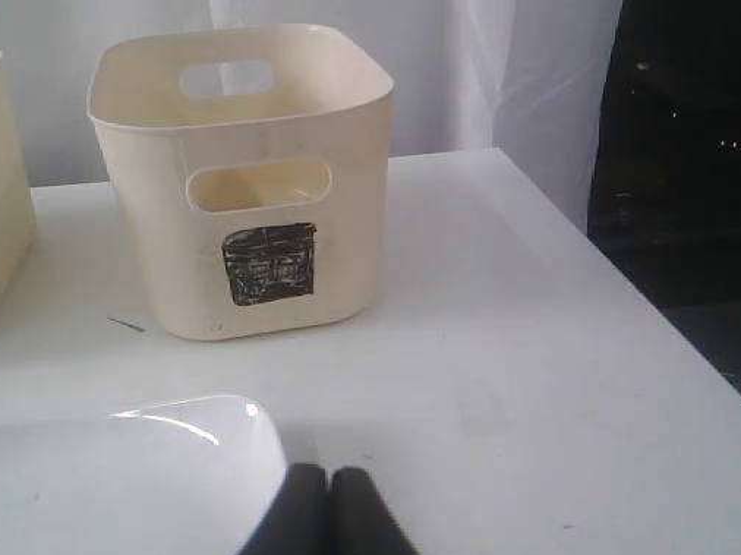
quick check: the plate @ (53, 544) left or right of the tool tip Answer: left
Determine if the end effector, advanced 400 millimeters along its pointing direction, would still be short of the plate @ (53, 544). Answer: no
